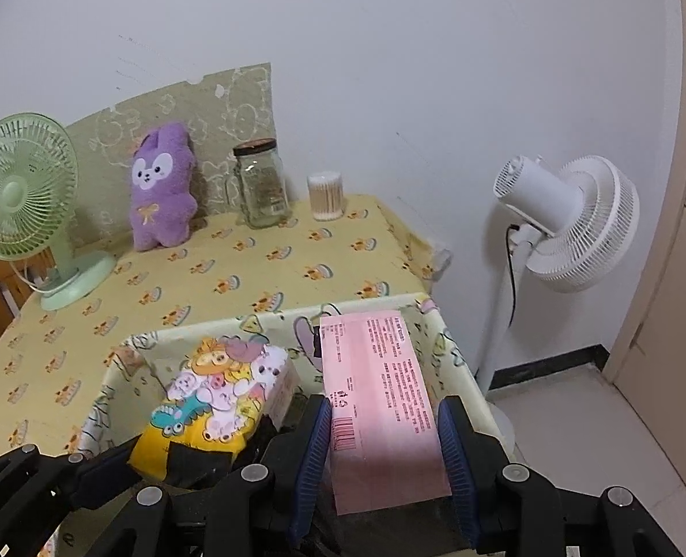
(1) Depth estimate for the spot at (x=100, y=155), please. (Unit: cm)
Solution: 57.6 cm
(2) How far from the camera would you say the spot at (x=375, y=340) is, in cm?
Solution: 14.8 cm
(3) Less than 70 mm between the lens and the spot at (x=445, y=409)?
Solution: nope
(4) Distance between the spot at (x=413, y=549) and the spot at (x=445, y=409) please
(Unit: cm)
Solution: 10.4 cm
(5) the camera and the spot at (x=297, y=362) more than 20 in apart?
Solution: nope
